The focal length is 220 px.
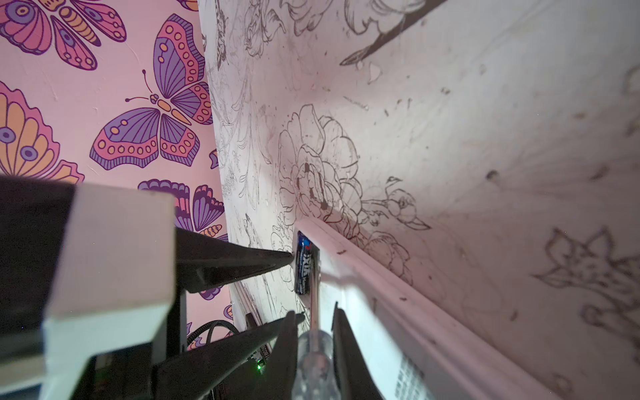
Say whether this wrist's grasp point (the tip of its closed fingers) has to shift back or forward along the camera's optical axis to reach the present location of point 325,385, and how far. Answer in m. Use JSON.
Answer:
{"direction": "back", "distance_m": 0.032}

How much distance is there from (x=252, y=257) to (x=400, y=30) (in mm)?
131

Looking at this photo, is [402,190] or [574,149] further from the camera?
[402,190]

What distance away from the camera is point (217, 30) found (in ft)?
0.981

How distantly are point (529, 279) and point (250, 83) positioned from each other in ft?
0.794

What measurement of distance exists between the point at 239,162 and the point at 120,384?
0.829 ft

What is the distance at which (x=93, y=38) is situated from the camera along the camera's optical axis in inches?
14.69

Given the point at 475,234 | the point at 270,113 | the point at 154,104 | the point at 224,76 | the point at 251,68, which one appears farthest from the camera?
the point at 154,104

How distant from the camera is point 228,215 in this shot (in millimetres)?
461

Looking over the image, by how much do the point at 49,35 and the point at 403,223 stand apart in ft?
1.865

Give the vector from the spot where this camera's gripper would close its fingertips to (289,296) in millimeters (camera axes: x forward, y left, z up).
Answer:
(137, 24, -47)

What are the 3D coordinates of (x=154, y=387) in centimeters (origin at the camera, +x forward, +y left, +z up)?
(9.3, 6.6, -7.5)

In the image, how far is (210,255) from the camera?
0.128 m

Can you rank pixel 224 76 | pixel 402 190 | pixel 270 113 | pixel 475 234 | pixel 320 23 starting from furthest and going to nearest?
pixel 224 76 → pixel 270 113 → pixel 320 23 → pixel 402 190 → pixel 475 234

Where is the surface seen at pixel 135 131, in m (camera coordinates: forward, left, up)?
(0.431, 0.343, 0.114)

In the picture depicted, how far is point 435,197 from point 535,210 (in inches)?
1.07

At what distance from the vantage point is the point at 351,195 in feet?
0.402

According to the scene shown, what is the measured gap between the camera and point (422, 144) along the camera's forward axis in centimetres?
8.3

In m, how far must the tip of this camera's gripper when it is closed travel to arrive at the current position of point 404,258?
0.048

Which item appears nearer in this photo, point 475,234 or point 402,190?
point 475,234

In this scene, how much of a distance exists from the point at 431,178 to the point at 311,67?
0.094 metres

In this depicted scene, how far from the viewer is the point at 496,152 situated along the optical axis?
0.065m

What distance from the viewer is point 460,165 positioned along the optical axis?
7.3 centimetres

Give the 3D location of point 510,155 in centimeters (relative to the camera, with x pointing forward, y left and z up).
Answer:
(6.2, -5.4, 1.0)

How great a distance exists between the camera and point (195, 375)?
10.0cm

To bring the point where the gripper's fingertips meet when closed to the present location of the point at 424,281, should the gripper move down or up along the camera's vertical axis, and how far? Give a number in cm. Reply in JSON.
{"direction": "up", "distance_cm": 1.7}

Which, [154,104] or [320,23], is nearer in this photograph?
[320,23]
